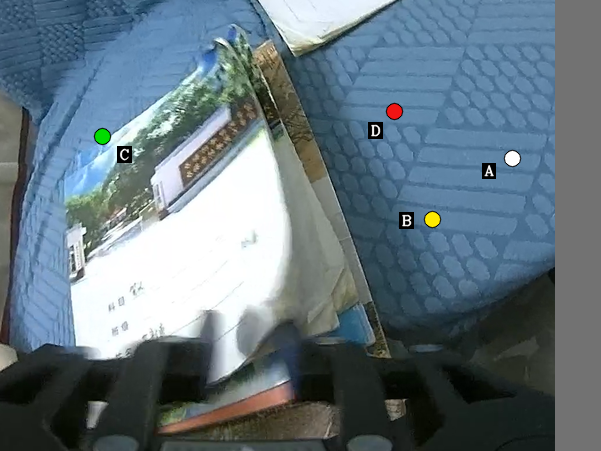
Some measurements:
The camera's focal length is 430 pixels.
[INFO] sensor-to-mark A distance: 194 mm
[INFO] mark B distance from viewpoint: 211 mm
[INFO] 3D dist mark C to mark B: 351 mm
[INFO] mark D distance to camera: 244 mm
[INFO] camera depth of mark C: 427 mm
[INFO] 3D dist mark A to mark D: 77 mm
